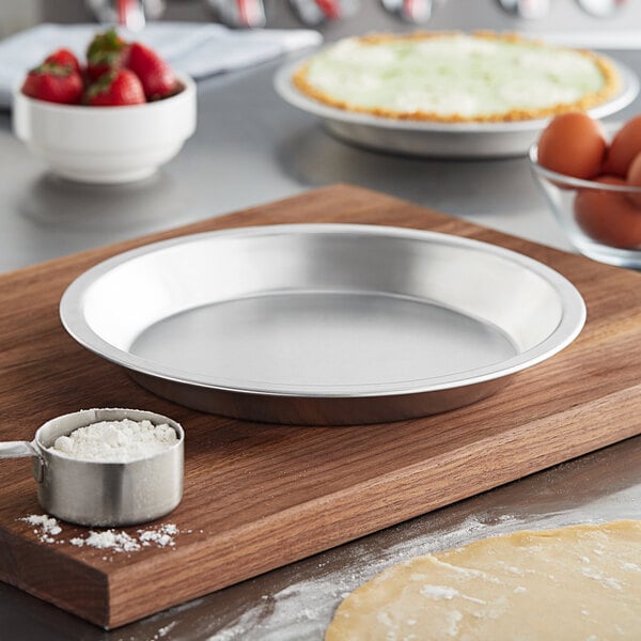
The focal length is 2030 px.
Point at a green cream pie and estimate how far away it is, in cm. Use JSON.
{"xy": [454, 77], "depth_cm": 146.8}
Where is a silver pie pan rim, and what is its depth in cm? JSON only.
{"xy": [366, 390], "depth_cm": 92.6}
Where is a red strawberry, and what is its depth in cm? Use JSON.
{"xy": [53, 83], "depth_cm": 129.0}
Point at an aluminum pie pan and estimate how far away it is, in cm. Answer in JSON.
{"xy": [321, 322], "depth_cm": 106.9}
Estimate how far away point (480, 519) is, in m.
0.929
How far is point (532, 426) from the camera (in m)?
0.964
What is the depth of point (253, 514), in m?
0.892
